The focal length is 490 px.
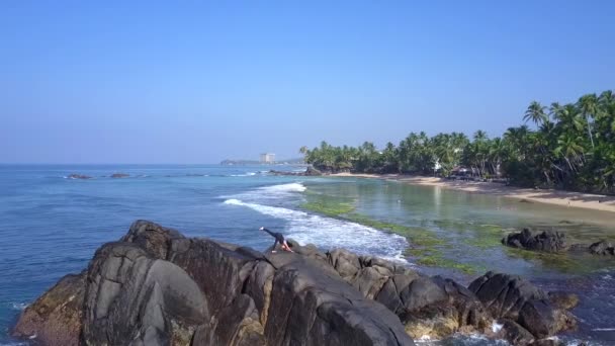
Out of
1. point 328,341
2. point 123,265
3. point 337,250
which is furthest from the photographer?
point 337,250

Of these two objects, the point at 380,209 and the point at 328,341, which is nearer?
the point at 328,341

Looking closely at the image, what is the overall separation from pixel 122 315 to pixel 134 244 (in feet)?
9.98

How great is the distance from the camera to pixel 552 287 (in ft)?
79.8

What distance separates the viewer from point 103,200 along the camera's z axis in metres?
71.2

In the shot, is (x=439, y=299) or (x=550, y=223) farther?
(x=550, y=223)

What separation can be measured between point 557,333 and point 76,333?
17616 millimetres

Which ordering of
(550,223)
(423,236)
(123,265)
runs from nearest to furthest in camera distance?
(123,265) < (423,236) < (550,223)

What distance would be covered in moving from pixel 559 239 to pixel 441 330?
2043cm

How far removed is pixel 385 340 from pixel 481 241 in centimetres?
2774

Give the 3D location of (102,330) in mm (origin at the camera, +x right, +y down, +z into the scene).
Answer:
(-6707, 5150, 16141)

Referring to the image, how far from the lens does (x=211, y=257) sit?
1700cm

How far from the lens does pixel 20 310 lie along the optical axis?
67.2ft

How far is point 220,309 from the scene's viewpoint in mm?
15961

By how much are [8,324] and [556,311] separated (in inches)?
831

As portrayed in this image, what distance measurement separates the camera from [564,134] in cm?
7750

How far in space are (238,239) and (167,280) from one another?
21.6 m

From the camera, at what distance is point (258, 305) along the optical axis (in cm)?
1527

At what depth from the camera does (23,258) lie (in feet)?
99.2

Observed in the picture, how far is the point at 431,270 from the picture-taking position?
2733 cm

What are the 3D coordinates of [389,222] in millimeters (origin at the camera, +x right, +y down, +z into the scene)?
(7986, 4752, 47750)

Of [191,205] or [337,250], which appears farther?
[191,205]

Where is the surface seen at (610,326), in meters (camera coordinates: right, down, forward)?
(11.72, 5.93, 19.06)
